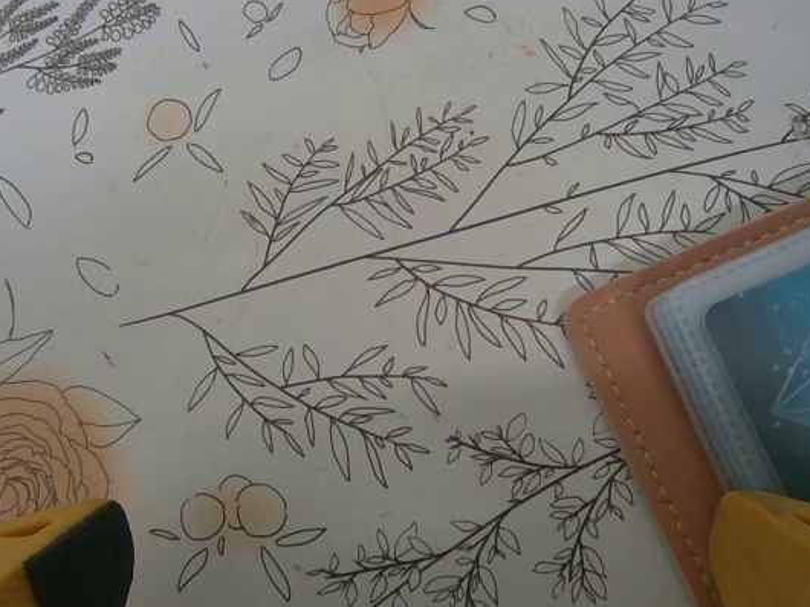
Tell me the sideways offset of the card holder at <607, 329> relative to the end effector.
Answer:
Best guess: 0.033 meters right.
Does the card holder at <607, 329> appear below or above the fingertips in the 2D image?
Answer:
The card holder at <607, 329> appears above the fingertips in the 2D image.
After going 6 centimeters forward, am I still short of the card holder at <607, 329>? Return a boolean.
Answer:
false
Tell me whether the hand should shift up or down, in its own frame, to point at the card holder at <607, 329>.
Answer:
It's up in the gripper's frame.
